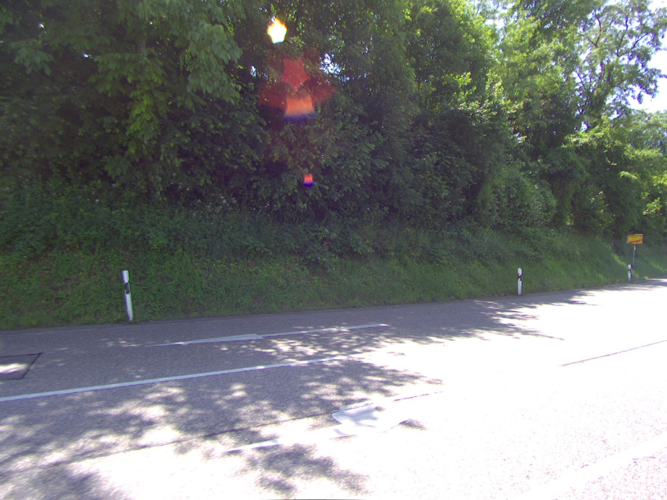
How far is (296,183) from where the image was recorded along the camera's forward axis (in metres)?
13.7

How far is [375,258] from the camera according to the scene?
14767 mm

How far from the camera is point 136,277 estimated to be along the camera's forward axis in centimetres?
985

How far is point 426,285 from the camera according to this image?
14605 mm

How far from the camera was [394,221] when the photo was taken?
17095 millimetres

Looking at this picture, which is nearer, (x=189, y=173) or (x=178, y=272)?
(x=178, y=272)

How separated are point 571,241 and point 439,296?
1734cm

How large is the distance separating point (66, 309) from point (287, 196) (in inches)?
301

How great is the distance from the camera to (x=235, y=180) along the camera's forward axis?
1350cm

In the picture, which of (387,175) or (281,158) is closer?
(281,158)

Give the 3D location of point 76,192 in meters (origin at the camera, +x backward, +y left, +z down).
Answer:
(-10.90, 7.00, -1.51)

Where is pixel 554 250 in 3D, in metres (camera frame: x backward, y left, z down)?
(-24.27, -12.75, 0.02)

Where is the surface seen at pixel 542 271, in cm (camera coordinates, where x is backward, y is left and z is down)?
(-2008, -1002, 97)

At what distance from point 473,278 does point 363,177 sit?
5871 mm

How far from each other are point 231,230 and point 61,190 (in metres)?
4.48

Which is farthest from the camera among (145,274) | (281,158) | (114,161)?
(281,158)

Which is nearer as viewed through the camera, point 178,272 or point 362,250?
point 178,272

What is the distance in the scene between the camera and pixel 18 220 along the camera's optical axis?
947cm

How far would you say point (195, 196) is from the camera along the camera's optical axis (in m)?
12.7

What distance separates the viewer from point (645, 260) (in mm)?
36684

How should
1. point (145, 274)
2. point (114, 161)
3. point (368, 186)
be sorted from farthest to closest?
point (368, 186) → point (114, 161) → point (145, 274)

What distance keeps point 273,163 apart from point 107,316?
8.18m

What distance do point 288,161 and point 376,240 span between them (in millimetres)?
4295
